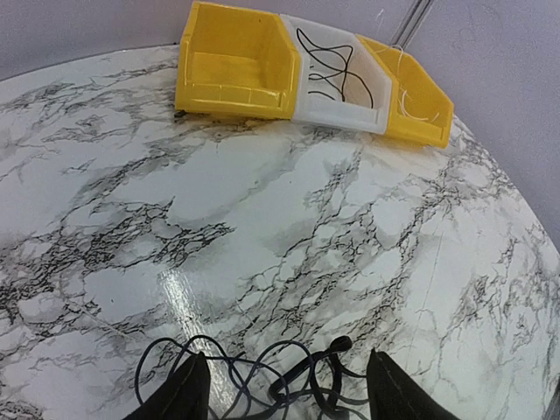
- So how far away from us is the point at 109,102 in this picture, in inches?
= 10.7
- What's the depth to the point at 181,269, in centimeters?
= 20.5
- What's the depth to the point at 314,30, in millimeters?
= 361
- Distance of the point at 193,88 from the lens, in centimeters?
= 25.5
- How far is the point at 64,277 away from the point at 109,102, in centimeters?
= 20.1
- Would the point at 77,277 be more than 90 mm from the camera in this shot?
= Yes.
